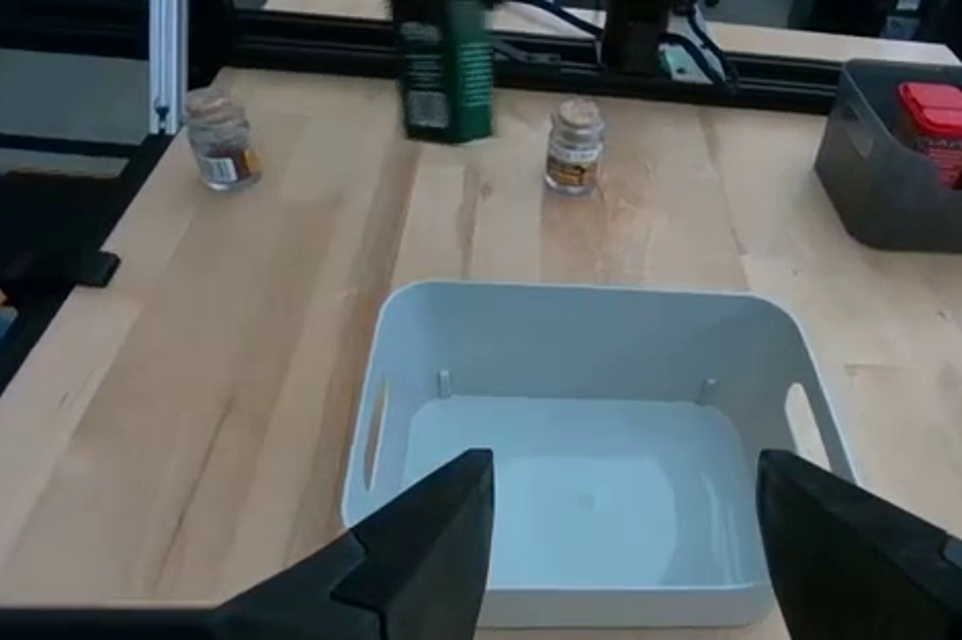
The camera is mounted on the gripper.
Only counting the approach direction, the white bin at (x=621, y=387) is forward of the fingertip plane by 0.24 m.
